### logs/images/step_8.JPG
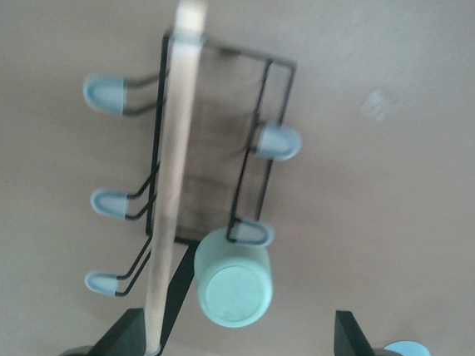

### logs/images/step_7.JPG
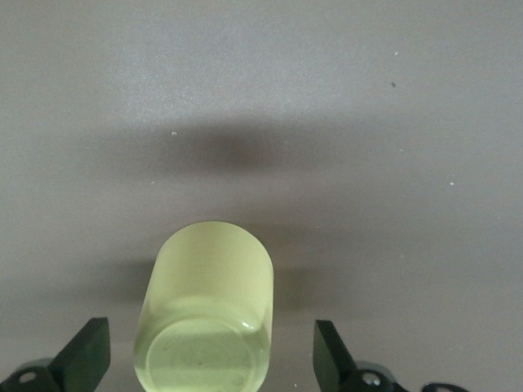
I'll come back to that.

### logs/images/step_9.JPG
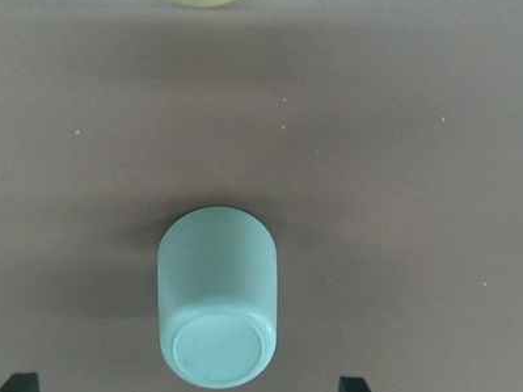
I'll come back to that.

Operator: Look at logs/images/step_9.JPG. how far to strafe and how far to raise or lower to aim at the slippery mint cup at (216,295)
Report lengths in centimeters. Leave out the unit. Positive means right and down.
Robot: +0.7, -0.8
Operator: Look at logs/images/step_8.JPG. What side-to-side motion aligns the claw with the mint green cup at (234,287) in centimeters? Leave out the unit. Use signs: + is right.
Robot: -1.0
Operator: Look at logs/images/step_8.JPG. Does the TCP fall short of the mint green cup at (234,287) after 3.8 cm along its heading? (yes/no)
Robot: yes
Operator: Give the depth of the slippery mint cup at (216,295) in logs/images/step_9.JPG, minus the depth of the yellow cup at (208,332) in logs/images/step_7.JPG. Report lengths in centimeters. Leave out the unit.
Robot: 10.4
